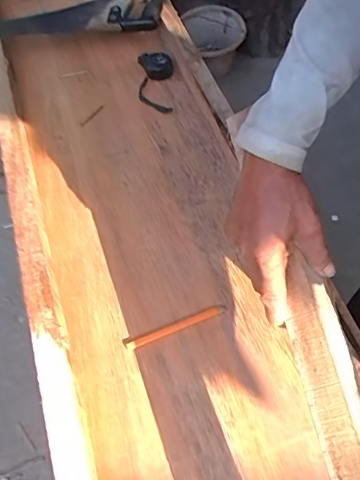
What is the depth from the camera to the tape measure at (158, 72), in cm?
99.2
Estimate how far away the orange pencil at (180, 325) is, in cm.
69.1
